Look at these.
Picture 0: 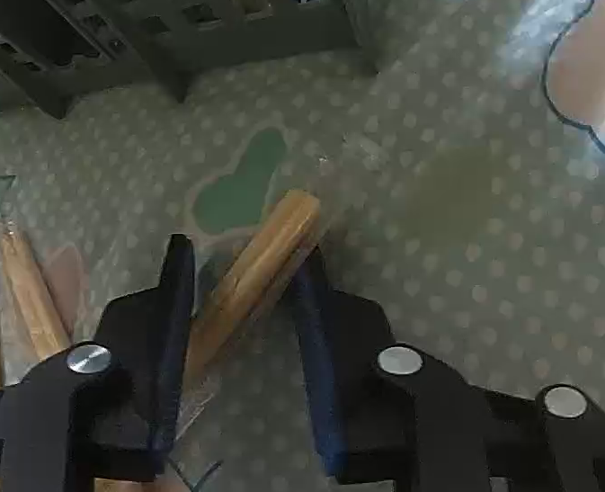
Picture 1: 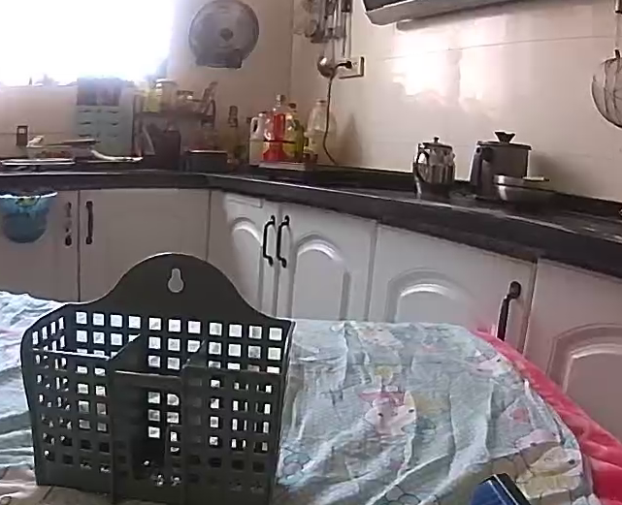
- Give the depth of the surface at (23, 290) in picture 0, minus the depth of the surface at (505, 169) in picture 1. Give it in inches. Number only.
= -49.5
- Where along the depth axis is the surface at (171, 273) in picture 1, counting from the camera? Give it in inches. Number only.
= 16.4
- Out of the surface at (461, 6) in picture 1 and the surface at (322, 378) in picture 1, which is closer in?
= surface at (322, 378) in picture 1
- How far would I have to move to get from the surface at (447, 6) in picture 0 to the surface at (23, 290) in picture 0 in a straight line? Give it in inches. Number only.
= 5.5
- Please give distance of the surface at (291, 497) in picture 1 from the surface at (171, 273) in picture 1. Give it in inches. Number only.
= 7.2
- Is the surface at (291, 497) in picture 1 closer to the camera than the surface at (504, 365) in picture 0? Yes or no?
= no
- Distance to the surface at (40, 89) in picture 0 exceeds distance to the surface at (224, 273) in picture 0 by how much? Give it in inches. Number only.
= 1.1
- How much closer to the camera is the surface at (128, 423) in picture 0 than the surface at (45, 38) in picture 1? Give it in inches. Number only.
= 76.8
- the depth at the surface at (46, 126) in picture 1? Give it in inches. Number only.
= 80.2
